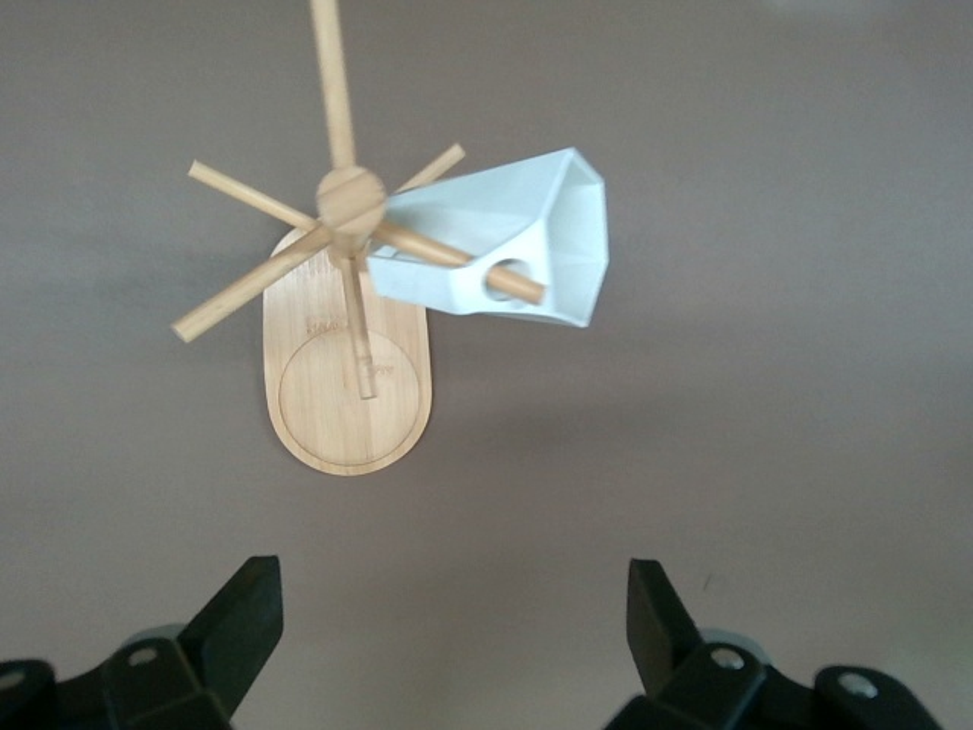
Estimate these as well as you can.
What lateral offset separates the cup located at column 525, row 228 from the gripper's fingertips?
0.024 m right.
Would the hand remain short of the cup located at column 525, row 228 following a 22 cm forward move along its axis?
no
